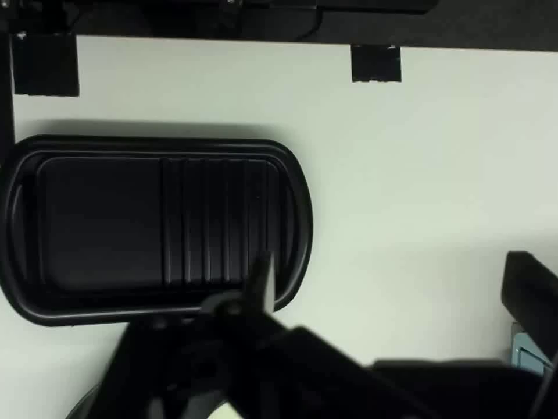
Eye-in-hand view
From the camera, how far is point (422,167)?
Roughly 42 cm
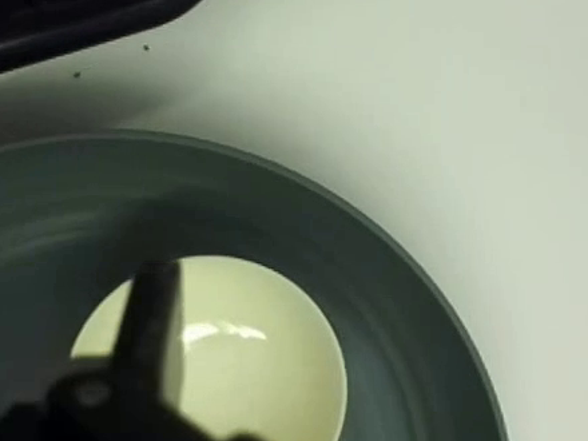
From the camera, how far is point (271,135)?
Roughly 32 cm
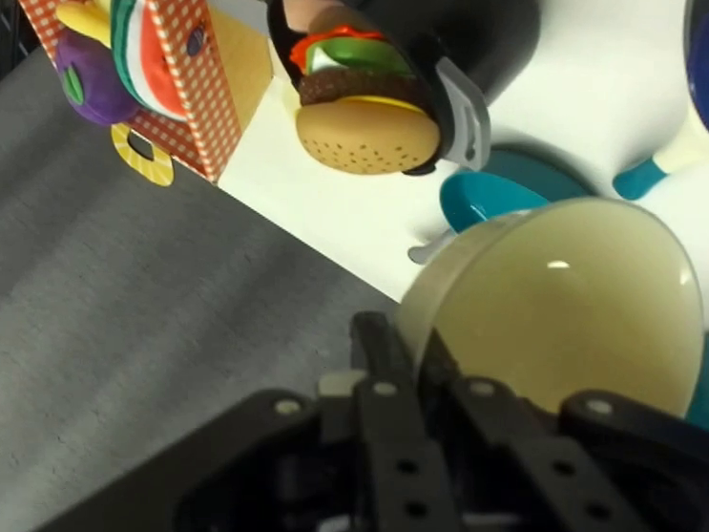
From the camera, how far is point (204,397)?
Roughly 123 cm
